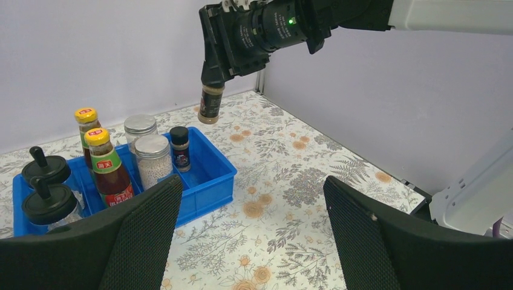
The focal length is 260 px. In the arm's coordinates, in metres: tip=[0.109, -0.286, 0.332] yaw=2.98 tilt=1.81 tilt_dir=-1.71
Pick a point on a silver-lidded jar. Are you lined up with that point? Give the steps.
Silver-lidded jar: pixel (140, 123)
Where the gripper would land if it went straight down: below the picture
Error right in the picture: about -0.207 m
Error up in the picture: about 0.317 m
Picture right, in the arm's axes = (cos(yaw), sin(yaw)) = (cos(2.98), sin(2.98)) = (-0.987, 0.161)
Picture up, in the arm's axes = (-sin(yaw), cos(yaw)) = (-0.161, -0.987)
Move = error right * picture right + error up * picture up = -0.207 * (-0.987, 0.161) + 0.317 * (-0.161, -0.987) = (0.153, -0.346) m
New position = tip + move = (0.109, -0.286) + (0.153, -0.346) = (0.262, -0.632) m
Distance to move = sqrt(0.153^2 + (-0.346)^2) = 0.378 m
Lined up (within 0.02 m)? 0.378 >= 0.02, so no
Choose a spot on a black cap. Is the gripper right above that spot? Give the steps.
Black cap: pixel (48, 205)
Where the gripper would land if it went straight down: below the picture
Error right in the picture: about -0.283 m
Error up in the picture: about 0.143 m
Picture right, in the arm's axes = (cos(yaw), sin(yaw)) = (cos(2.98), sin(2.98)) = (-0.987, 0.161)
Picture up, in the arm's axes = (-sin(yaw), cos(yaw)) = (-0.161, -0.987)
Move = error right * picture right + error up * picture up = -0.283 * (-0.987, 0.161) + 0.143 * (-0.161, -0.987) = (0.256, -0.187) m
New position = tip + move = (0.109, -0.286) + (0.256, -0.187) = (0.365, -0.473) m
Distance to move = sqrt(0.256^2 + (-0.187)^2) = 0.317 m
Lined up (within 0.02 m)? 0.317 >= 0.02, so no
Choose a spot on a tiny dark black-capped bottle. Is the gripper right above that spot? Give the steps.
Tiny dark black-capped bottle: pixel (178, 133)
Where the gripper would land if it went straight down: below the picture
Error right in the picture: about -0.147 m
Error up in the picture: about 0.360 m
Picture right, in the arm's axes = (cos(yaw), sin(yaw)) = (cos(2.98), sin(2.98)) = (-0.987, 0.161)
Picture up, in the arm's axes = (-sin(yaw), cos(yaw)) = (-0.161, -0.987)
Move = error right * picture right + error up * picture up = -0.147 * (-0.987, 0.161) + 0.360 * (-0.161, -0.987) = (0.087, -0.379) m
New position = tip + move = (0.109, -0.286) + (0.087, -0.379) = (0.196, -0.665) m
Distance to move = sqrt(0.087^2 + (-0.379)^2) = 0.389 m
Lined up (within 0.02 m)? 0.389 >= 0.02, so no
